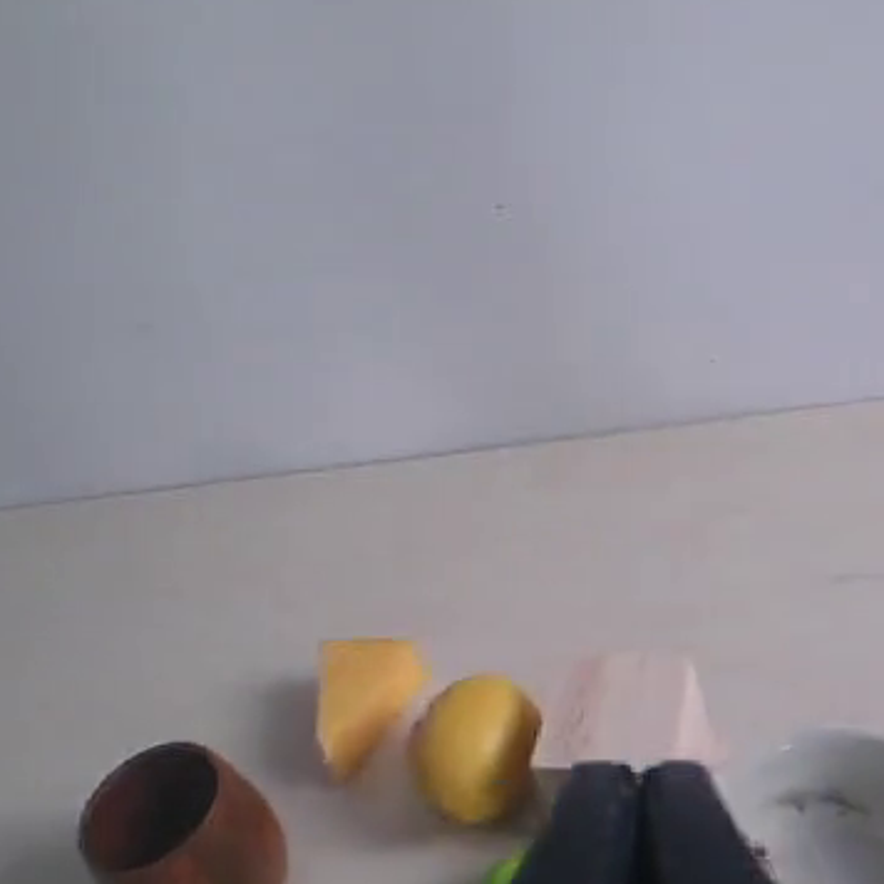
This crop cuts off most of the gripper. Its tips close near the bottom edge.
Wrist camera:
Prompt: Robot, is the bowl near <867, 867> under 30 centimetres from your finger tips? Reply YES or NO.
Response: NO

